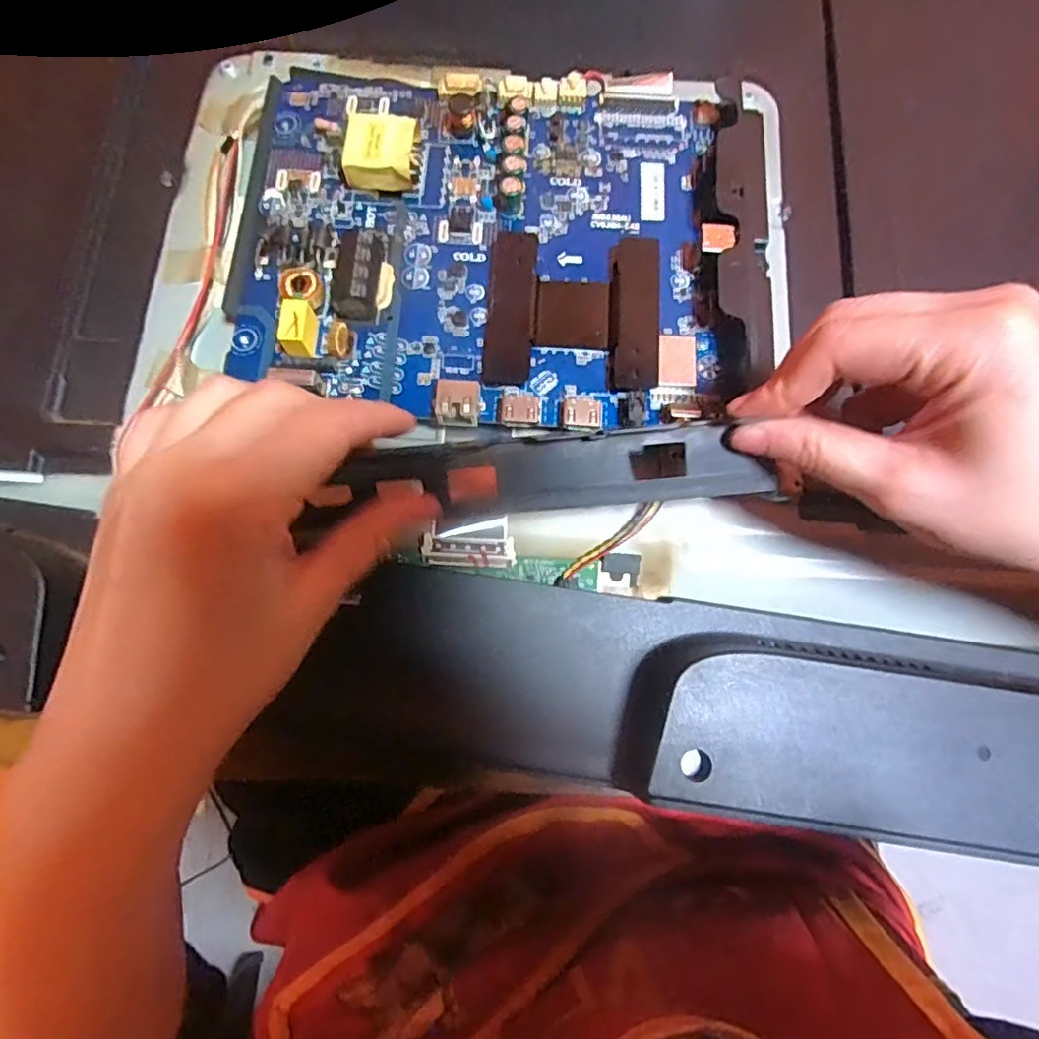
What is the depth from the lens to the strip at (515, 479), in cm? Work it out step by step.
Opposite edges: (294, 522), (772, 470)
True span across the line of sight ~ 16.7 cm
Span in the image = sqrt((772 - 294)**2 + (522 - 470)**2) = 481 px
Focal length ~ 600 px
Depth = focal length * true span / span in the image = 600 * 16.7 / 481 = 20.8 cm
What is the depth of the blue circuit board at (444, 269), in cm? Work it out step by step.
Opposite edges: (233, 247), (701, 247)
True span across the line of sight ~ 20.2 cm
Span in the image = 701 - 233 = 468 px
Depth = focal length * true span / span in the image = 600 * 20.2 / 468 = 25.9 cm
